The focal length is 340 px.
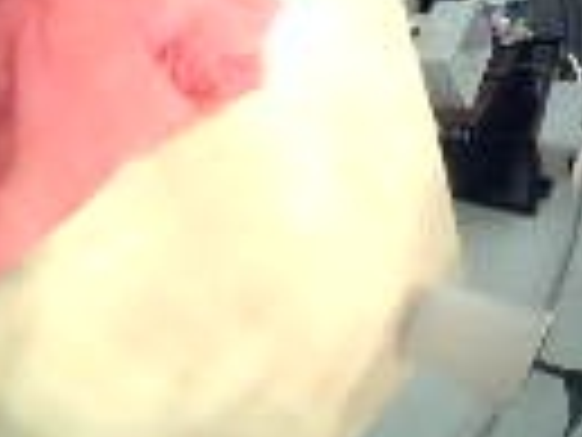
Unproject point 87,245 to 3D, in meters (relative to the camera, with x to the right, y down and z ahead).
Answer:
(-0.144, 0.030, 0.237)

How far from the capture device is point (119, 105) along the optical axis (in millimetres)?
174

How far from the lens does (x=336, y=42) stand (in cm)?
30.4

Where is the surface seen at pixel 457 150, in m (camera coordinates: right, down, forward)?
(0.720, -0.247, 1.367)

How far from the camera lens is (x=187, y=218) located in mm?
277

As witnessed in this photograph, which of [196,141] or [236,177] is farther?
[236,177]

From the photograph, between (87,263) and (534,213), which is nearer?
(87,263)

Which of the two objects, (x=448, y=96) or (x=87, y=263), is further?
(x=448, y=96)

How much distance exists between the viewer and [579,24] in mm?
1250

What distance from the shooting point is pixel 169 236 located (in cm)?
27.3

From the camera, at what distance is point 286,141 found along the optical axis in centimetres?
30.9

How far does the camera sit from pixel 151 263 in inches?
10.73

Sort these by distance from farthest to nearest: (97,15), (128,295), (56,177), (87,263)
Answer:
(128,295) → (87,263) → (56,177) → (97,15)

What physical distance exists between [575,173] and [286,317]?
1.138 metres

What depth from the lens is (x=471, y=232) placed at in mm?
1340

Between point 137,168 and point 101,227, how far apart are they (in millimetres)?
51

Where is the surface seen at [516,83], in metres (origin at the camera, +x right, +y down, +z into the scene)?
(1.017, -0.514, 1.244)

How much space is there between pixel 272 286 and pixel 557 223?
1.293 meters

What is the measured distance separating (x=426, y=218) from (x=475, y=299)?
0.567 ft

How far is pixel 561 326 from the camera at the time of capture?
3.053ft

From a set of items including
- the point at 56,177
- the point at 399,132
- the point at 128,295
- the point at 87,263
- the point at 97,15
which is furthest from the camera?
the point at 399,132

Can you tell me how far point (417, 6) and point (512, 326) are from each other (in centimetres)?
157.5

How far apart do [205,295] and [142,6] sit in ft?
0.792
